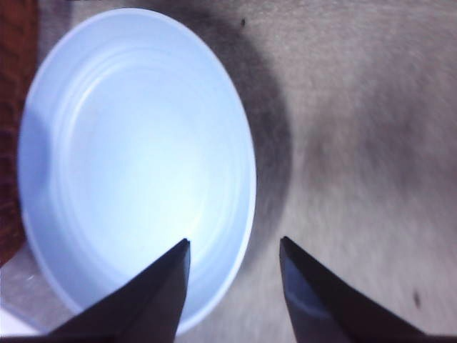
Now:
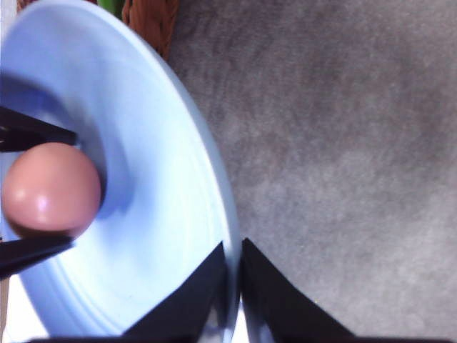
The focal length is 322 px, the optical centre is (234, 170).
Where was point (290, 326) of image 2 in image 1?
on the gripper
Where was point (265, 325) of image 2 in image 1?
on the gripper
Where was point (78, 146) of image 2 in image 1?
out of view
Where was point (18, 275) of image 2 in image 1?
out of view
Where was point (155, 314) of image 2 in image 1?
on the gripper
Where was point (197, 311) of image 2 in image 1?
on the gripper
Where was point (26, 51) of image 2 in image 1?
out of view
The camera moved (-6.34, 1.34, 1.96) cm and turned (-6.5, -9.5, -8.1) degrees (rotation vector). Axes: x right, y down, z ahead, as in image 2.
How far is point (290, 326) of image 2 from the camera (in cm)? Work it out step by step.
Match in image 1: it moves with the camera, so can't triangulate
Estimated depth: about 6.8 cm
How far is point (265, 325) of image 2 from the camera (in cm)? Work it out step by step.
Match in image 1: it moves with the camera, so can't triangulate
Estimated depth: about 7.2 cm
